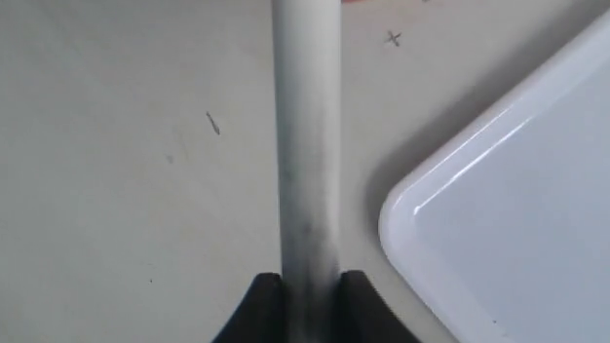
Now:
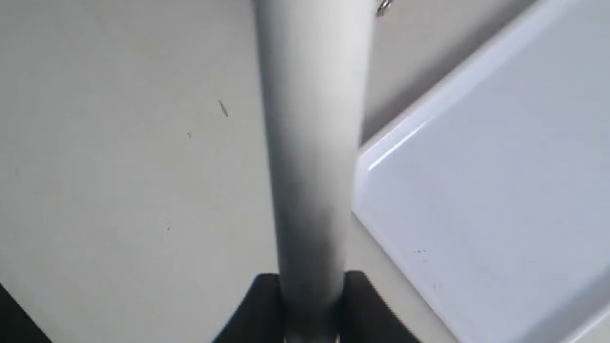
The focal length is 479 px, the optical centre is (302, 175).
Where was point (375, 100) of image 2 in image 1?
[425, 109]
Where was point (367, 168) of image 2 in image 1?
[413, 211]
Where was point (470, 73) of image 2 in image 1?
[572, 65]
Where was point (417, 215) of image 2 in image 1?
[486, 272]
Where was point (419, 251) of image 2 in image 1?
[488, 321]
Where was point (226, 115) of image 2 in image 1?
[217, 134]
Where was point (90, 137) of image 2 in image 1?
[47, 166]
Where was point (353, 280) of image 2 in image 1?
on the gripper
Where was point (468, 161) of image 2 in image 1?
[564, 196]
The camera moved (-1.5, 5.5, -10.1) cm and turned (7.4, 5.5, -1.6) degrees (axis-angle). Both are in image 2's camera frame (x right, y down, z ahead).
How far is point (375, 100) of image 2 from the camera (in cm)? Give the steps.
Match in image 1: (425, 109)
Lens distortion: small
With the camera's turn undone = (425, 109) rotated by (-7.4, -5.5, 1.6) degrees = (377, 175)
Disparity in y = 175 − 100 = 75 px
Pixels from centre = 175 − 175 = 0 px
Depth = (focal length × move down − pixels from centre × move ahead) / disparity = (479 × 5.5 − 0 × (-10.1)) / 75 = (2634.5 − 0) / 75 = 2634.5 / 75 = 35.1 cm
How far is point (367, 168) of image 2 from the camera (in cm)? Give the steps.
Match in image 1: (413, 211)
Lens distortion: small
With the camera's turn undone = (413, 211) rotated by (-7.4, -5.5, 1.6) degrees = (365, 276)
Disparity in y = 276 − 168 = 108 px
Pixels from centre = 276 − 175 = 101 px
Depth = (focal length × move down − pixels from centre × move ahead) / disparity = (479 × 5.5 − 101 × (-10.1)) / 108 = (2634.5 − (-1020.1)) / 108 = 3654.6 / 108 = 33.8 cm
